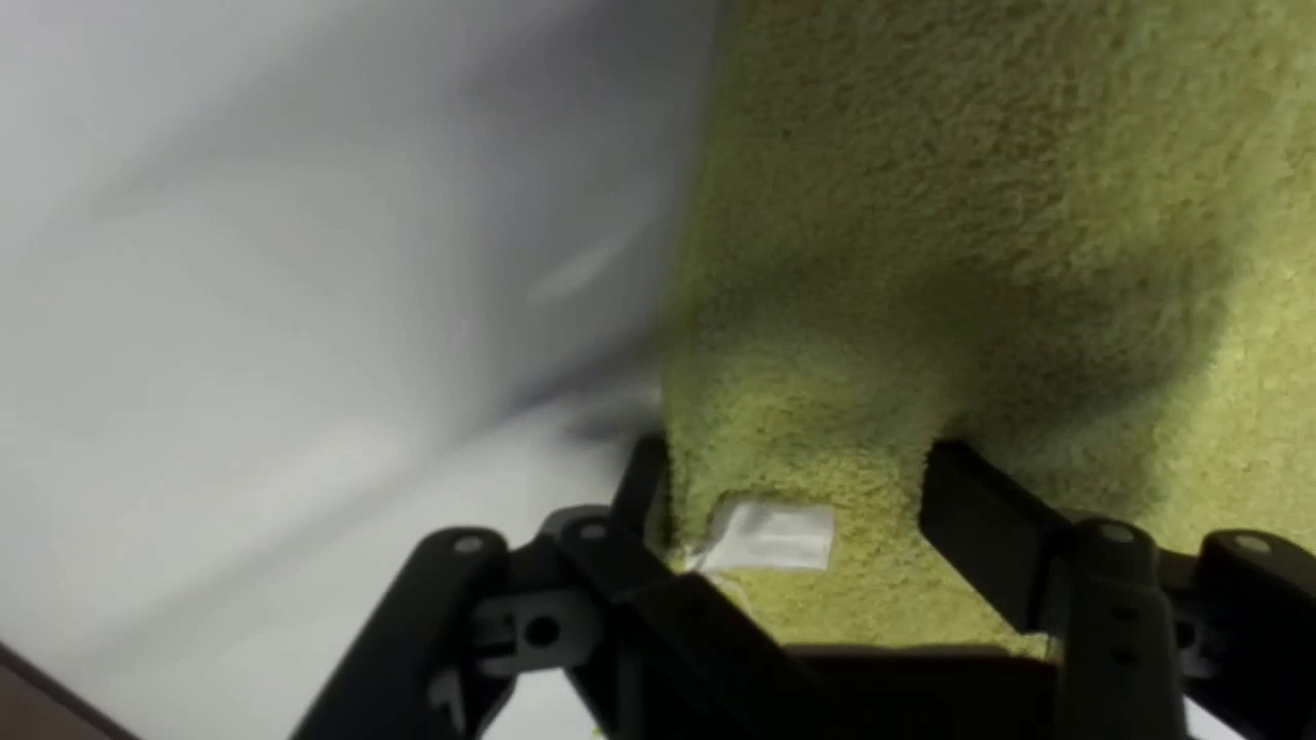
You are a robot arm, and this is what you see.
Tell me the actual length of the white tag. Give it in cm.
2.7

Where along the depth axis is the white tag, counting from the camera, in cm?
15.3

